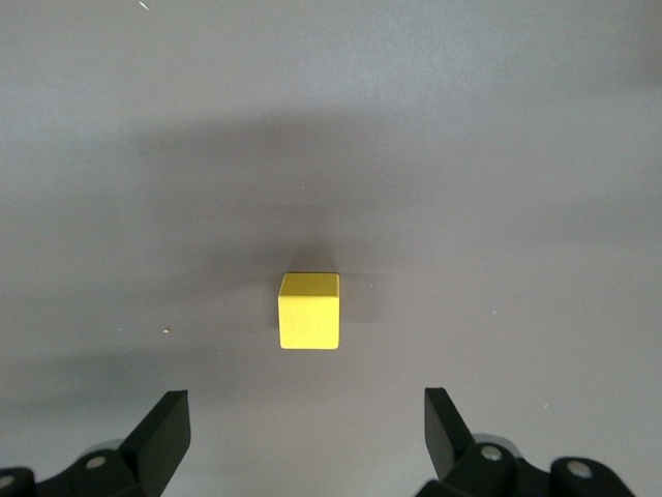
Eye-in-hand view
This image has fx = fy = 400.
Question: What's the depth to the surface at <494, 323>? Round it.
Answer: 38 cm.

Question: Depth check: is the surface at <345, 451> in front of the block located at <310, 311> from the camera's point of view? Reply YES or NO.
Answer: NO.

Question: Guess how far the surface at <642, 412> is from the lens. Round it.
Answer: 41 cm.

